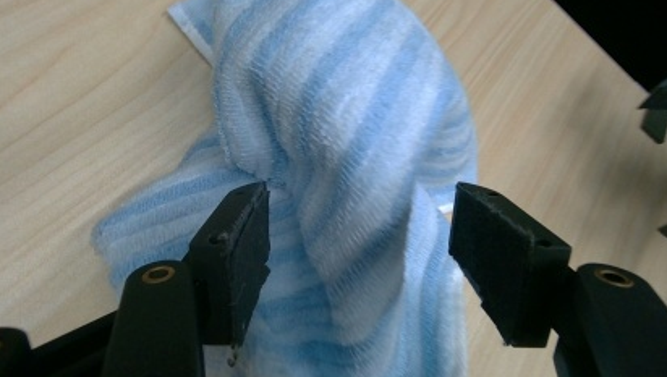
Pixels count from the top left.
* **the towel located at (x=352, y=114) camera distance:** 11 centimetres
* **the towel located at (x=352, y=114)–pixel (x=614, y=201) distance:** 24 centimetres
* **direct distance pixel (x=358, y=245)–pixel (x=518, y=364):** 15 centimetres
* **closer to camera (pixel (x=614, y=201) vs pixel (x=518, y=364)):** pixel (x=518, y=364)
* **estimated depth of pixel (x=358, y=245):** 10 centimetres
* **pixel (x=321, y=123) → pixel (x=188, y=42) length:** 11 centimetres
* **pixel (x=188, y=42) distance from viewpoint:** 18 centimetres
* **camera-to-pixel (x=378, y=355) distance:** 12 centimetres
